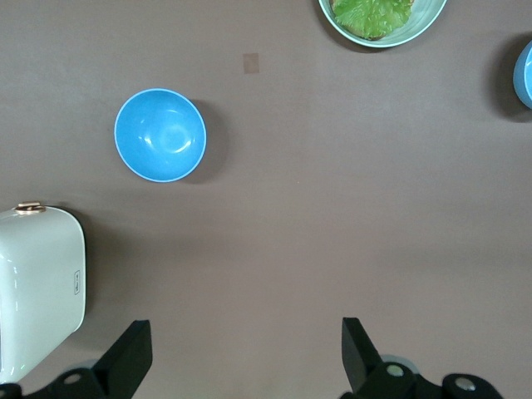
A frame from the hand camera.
Lining my fingers up with the blue bowl near (160, 126) takes a sideways move of 160 millimetres to the left.
In the pointing direction, the distance still to close between the jaws and the blue bowl near (160, 126) is 353 millimetres.
